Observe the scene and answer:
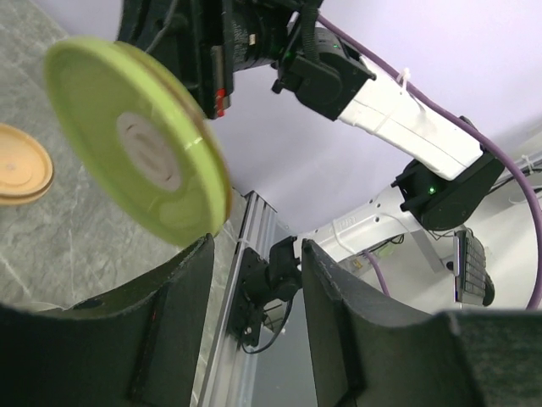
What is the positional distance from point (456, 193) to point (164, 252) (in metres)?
0.43

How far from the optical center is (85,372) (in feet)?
0.18

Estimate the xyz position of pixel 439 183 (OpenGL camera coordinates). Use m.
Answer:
(0.215, 0.028, -0.419)

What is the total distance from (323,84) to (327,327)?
25.6cm

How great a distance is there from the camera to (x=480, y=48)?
0.61 meters

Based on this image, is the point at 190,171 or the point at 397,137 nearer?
the point at 190,171

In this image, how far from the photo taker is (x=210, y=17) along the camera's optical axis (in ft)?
0.72

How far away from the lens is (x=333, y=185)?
0.83m

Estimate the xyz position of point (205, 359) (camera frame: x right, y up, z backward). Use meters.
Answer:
(-0.096, -0.230, -0.493)

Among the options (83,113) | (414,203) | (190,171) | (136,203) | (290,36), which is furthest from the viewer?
(414,203)

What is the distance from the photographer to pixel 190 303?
108 millimetres

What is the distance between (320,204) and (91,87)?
2.484 feet

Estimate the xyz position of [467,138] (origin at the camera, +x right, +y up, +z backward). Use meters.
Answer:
(0.222, 0.075, -0.368)

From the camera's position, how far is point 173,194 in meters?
0.16

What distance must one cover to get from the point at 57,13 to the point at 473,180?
0.77 metres

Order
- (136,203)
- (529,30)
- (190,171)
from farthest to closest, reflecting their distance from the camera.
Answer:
1. (529,30)
2. (136,203)
3. (190,171)

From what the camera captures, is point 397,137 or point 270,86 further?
point 270,86

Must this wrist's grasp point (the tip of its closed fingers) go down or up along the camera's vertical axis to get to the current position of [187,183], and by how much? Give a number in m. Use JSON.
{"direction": "up", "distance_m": 0.027}

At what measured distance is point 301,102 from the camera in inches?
12.46

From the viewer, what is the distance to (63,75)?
148 mm

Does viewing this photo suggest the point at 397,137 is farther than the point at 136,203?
Yes

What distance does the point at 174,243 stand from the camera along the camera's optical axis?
18.5 centimetres

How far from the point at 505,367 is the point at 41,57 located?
692 millimetres

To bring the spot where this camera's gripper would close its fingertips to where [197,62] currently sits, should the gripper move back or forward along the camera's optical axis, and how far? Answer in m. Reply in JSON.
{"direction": "forward", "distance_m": 0.073}

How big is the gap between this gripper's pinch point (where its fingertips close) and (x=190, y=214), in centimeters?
3.6

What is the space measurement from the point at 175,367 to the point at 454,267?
2.326ft

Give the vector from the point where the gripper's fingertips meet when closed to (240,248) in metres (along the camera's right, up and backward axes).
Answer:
(-0.054, -0.072, -0.541)
